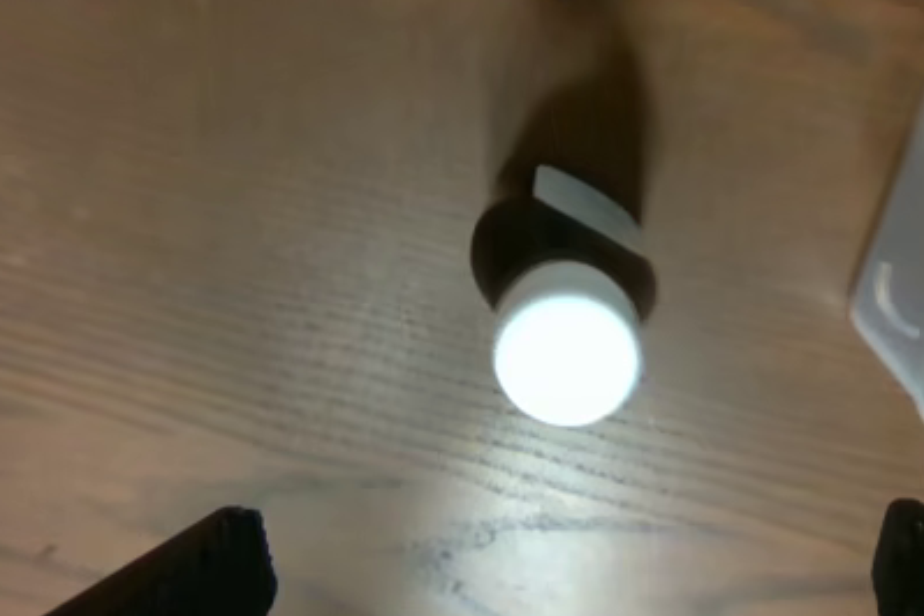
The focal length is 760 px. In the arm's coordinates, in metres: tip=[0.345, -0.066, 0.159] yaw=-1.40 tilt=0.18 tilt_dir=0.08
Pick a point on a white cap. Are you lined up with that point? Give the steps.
White cap: at (566, 348)
Going straight down, the gripper lands at: (546, 368)
Offset right in the picture ~ 0.004 m
Offset up in the picture ~ 0.004 m
Picture right, in the arm's axes = (cos(yaw), sin(yaw)) = (cos(-1.40), sin(-1.40)) = (0.170, -0.985)
Picture up, in the arm's axes = (-sin(yaw), cos(yaw)) = (0.985, 0.170)
Move = offset right * picture right + offset up * picture up = 0.004 * (0.170, -0.985) + 0.004 * (0.985, 0.170) = (0.005, -0.003) m
Goal = tip + move = (0.345, -0.066) + (0.005, -0.003) = (0.350, -0.069) m
Length of the move = sqrt(0.005**2 + (-0.003)**2) = 0.006 m
Lined up (within 0.02 m)? 0.006 < 0.02, so yes
